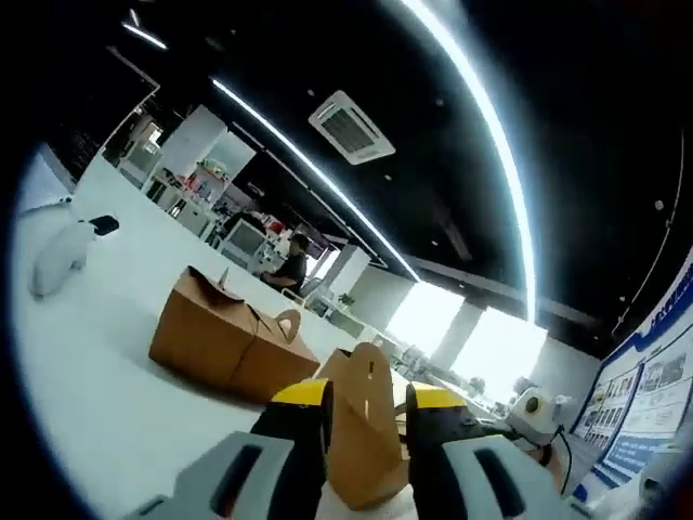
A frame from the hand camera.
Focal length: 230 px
If I'm looking through this camera, how far away is the surface at (436, 297)?
=> 4.2 meters
Estimate the camera's range to the surface at (508, 209).
=> 2.0 meters
Quick check: how far is the surface at (355, 294) from the surface at (436, 297)?
=> 1.7 meters
Work out whether the surface at (500, 222) or the surface at (331, 255) is the more distant one.
=> The surface at (331, 255)
Quick one: depth of the surface at (355, 294)?
=> 4.8 meters
Camera-to-surface at (309, 217) range?
=> 4.3 meters
is the surface at (299, 399) closer than 0.2 meters to the camera
Yes or no?
=> Yes
